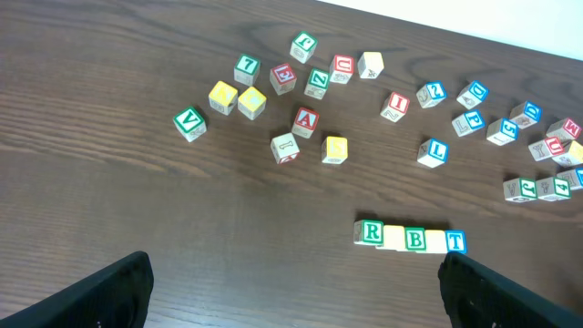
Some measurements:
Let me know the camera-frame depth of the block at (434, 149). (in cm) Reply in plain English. The depth is 44.0 centimeters.
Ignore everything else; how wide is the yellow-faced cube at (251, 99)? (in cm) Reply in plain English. About 3.9 centimeters.
